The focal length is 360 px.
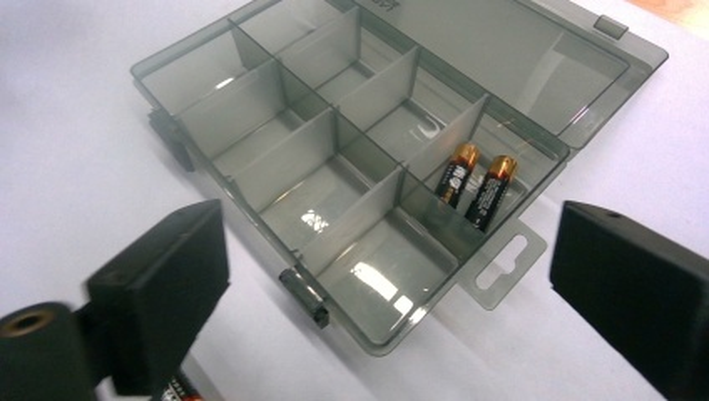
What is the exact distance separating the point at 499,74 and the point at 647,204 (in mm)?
118

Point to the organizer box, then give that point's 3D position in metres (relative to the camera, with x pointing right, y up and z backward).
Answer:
(276, 177), at (-0.040, 0.011, -0.190)

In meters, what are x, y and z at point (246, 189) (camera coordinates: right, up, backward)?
(-0.052, 0.005, -0.176)

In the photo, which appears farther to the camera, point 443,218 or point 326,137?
point 326,137

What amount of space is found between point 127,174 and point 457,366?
0.211 m

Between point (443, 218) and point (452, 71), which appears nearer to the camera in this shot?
point (443, 218)

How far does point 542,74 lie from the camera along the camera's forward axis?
0.243 m

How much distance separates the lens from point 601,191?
8.10 inches

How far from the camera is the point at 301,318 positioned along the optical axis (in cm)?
17.8

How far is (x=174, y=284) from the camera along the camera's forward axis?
6.8cm

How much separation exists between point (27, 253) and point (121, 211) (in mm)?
51

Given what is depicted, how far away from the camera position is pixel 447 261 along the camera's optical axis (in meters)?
0.188

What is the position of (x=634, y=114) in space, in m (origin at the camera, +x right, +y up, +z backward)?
(0.179, 0.054, -0.229)

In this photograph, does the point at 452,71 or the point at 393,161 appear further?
the point at 452,71

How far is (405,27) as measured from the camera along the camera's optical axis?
0.264 metres

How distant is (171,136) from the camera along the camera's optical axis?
0.613ft

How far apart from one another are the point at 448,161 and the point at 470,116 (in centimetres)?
3.3

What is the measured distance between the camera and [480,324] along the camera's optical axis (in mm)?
175
